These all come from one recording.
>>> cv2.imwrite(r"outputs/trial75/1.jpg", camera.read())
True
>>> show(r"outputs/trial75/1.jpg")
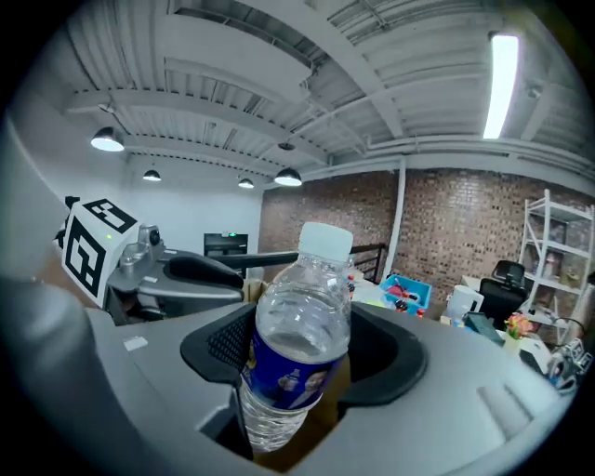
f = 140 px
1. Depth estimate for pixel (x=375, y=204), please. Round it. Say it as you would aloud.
eight feet
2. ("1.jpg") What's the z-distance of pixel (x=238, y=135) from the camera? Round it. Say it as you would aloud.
nine feet
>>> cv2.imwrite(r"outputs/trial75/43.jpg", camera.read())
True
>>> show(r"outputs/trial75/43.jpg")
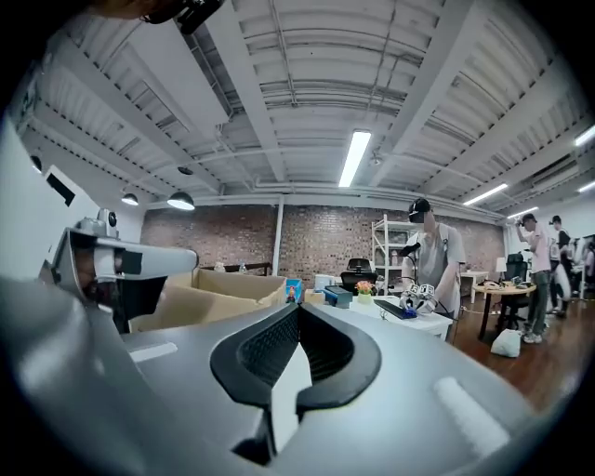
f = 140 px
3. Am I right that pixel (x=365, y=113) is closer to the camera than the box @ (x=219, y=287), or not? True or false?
false
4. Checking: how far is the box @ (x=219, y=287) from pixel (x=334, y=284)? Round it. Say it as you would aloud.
three feet
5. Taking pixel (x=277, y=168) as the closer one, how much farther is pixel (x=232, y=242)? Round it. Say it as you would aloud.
three feet
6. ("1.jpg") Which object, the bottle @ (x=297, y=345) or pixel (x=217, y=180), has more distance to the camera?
pixel (x=217, y=180)
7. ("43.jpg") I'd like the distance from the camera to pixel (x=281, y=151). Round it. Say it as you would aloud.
eight feet
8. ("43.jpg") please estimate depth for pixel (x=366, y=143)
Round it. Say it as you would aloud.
four feet
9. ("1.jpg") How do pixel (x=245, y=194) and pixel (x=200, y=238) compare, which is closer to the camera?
pixel (x=200, y=238)
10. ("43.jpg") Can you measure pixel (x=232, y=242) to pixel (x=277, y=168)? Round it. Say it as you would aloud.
seven feet
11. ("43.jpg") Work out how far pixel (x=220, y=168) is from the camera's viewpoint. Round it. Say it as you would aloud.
nine feet
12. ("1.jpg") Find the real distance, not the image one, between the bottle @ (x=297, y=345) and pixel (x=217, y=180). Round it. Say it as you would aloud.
twenty feet
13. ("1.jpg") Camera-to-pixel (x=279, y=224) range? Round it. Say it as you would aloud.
seventeen feet
